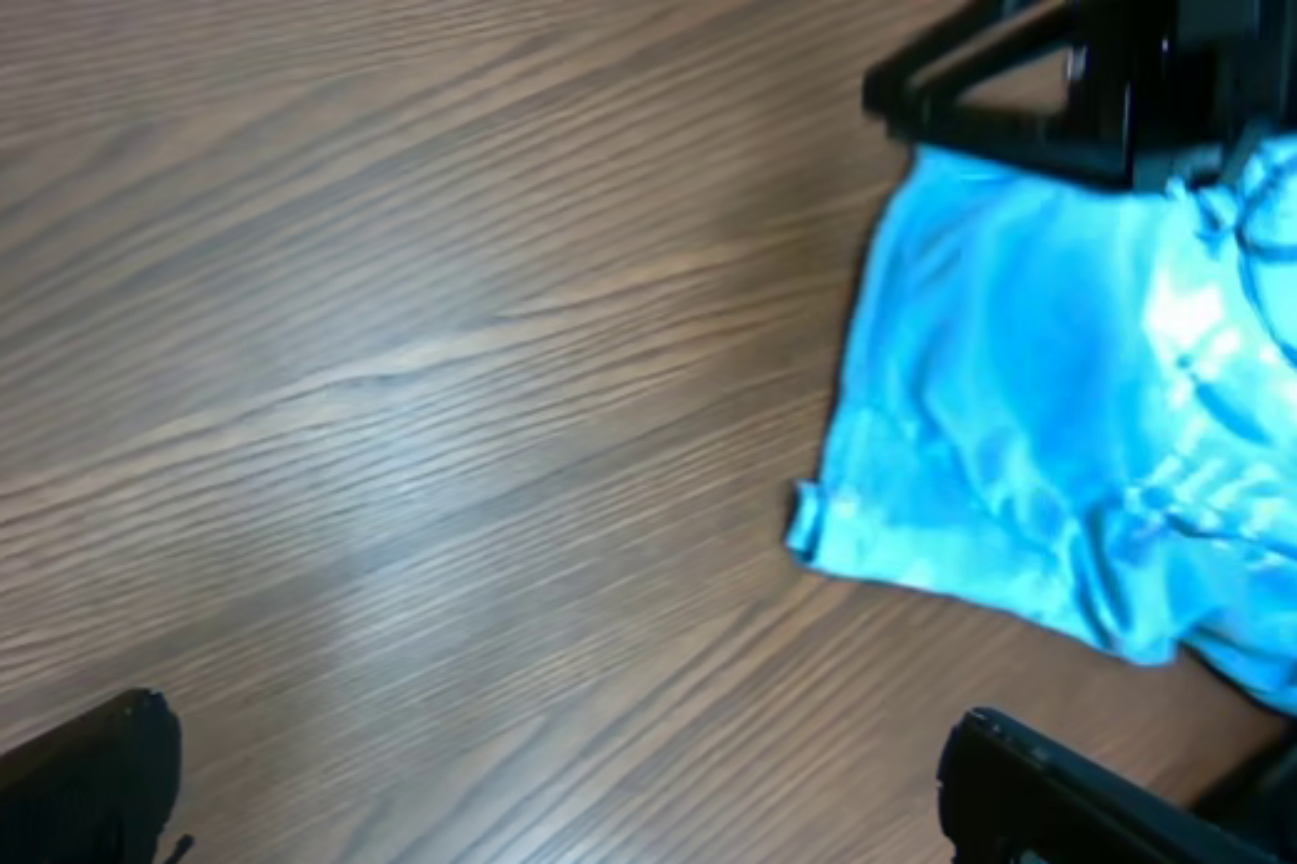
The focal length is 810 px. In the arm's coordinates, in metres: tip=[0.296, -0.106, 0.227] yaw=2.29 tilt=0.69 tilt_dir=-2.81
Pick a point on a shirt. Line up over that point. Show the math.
Shirt: at (1061, 424)
Where the gripper would land: (384, 632)
Offset right in the picture ~ 0.324 m
Offset up in the picture ~ 0.099 m
Picture right, in the arm's axes = (cos(yaw), sin(yaw)) = (cos(2.29), sin(2.29)) = (-0.659, 0.752)
Picture up, in the arm's axes = (-sin(yaw), cos(yaw)) = (-0.752, -0.659)
Move = offset right * picture right + offset up * picture up = 0.324 * (-0.659, 0.752) + 0.099 * (-0.752, -0.659) = (-0.288, 0.178) m
New position = tip + move = (0.296, -0.106) + (-0.288, 0.178) = (0.008, 0.072) m
Length of the move = sqrt((-0.288)**2 + 0.178**2) = 0.339 m
Lined up to begin with (within 0.02 m)? 0.339 >= 0.02, so no
